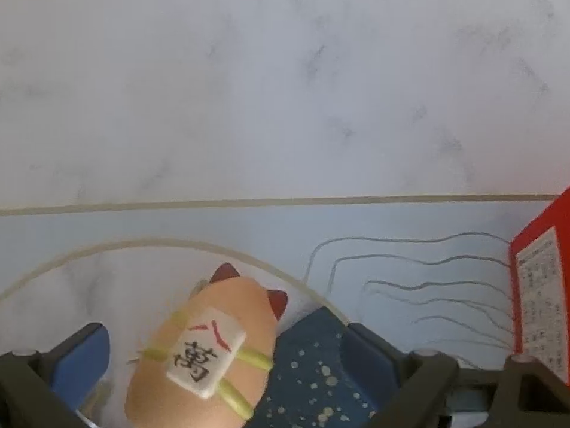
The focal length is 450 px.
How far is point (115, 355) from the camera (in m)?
0.192
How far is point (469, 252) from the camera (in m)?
0.198
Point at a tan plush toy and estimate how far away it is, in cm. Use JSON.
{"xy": [198, 383], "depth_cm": 14.1}
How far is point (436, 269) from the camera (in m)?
0.197
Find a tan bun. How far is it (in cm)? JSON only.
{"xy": [165, 413], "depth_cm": 14.4}
